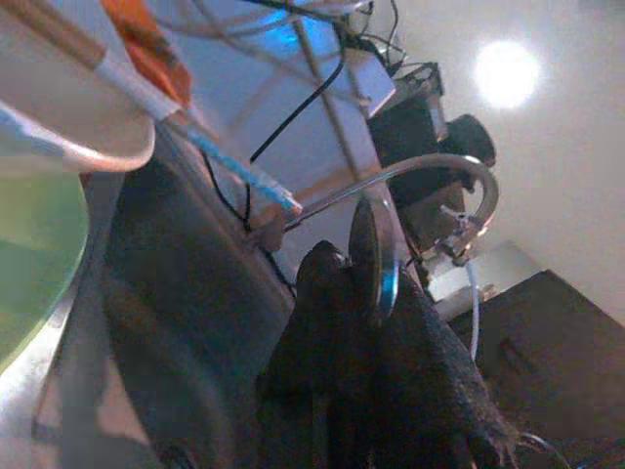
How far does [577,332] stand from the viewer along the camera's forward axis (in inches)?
23.37

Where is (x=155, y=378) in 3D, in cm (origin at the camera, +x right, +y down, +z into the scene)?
(-20.7, 18.5, 51.0)

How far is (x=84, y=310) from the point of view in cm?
17.0

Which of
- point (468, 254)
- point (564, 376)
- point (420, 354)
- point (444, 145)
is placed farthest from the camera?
point (444, 145)

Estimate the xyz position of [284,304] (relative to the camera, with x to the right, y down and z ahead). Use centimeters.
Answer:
(-4.8, 10.9, 63.1)

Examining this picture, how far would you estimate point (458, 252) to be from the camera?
450 millimetres

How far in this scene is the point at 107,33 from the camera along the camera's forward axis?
0.165 m

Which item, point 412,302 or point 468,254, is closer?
point 412,302

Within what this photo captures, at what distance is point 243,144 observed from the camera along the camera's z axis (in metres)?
0.532

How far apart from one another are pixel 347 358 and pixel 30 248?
0.454 feet

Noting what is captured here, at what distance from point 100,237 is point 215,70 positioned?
32.7 cm

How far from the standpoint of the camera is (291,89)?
0.504 m

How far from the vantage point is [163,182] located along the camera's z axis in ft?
1.386

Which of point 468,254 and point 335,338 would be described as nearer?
point 335,338

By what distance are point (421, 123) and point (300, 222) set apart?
0.924 feet

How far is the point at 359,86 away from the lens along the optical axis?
0.500m

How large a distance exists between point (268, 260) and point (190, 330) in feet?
0.550

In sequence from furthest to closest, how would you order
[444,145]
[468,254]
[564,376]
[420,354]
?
[444,145]
[564,376]
[468,254]
[420,354]

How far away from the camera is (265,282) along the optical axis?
582 millimetres

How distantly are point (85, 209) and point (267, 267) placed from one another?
18.10 inches

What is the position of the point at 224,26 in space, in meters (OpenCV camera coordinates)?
(-0.103, -0.240, 0.445)

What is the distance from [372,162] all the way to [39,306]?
1.643 feet
